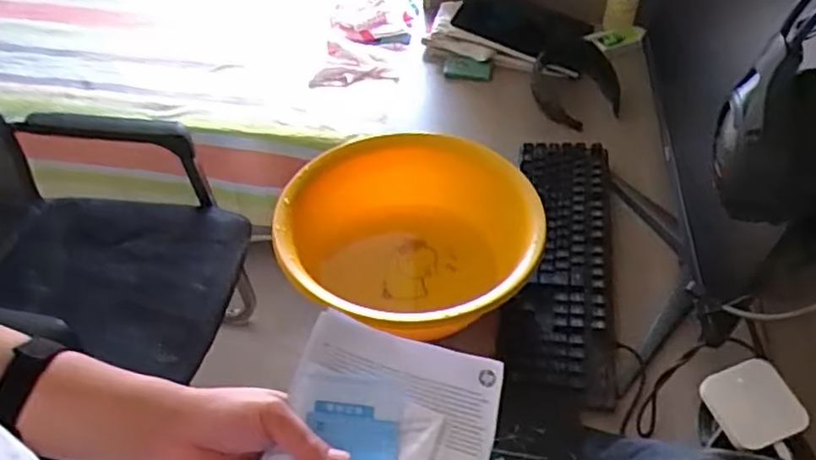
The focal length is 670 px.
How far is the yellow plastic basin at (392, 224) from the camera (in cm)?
81.9
